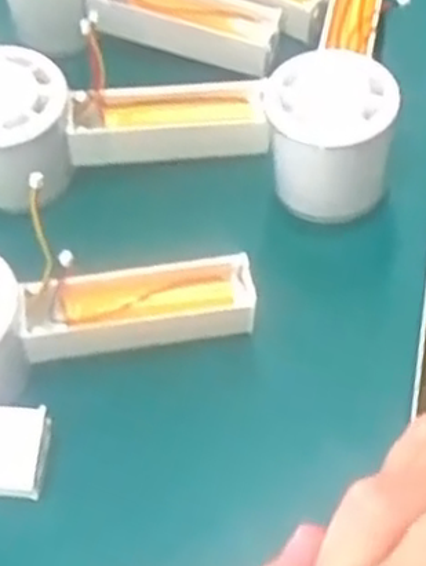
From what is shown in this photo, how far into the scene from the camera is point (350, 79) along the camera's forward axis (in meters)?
0.40

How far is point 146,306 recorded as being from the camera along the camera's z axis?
37.9cm

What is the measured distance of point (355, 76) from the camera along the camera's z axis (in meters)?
0.40

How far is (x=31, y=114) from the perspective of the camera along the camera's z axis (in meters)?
0.40

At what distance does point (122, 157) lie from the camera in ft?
1.44

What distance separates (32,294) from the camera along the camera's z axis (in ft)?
1.25

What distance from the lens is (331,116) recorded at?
0.38 metres

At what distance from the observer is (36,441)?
36.5 centimetres

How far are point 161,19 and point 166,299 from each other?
0.16 metres

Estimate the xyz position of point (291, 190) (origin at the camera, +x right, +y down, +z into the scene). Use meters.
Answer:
(0.036, -0.042, 0.409)

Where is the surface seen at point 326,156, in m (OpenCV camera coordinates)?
(0.048, -0.054, 0.384)

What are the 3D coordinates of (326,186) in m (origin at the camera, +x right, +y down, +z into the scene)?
(0.050, -0.043, 0.402)

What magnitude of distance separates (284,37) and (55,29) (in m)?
0.12

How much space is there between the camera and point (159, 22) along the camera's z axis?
0.47 metres

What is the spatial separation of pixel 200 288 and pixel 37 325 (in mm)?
68

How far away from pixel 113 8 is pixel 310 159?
147mm

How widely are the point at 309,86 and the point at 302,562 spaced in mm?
216
